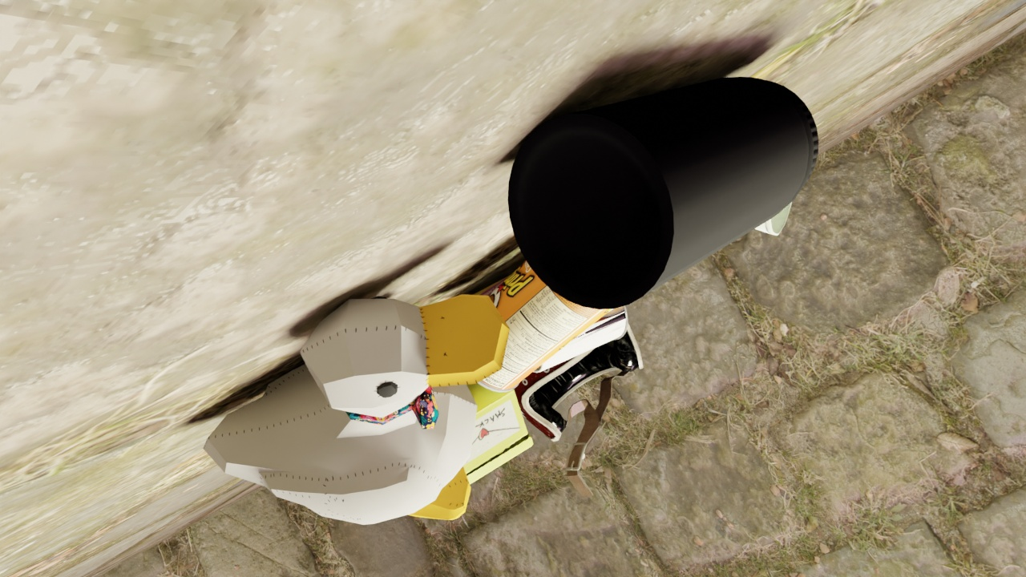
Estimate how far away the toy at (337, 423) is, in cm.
53.7
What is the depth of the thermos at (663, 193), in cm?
38.5
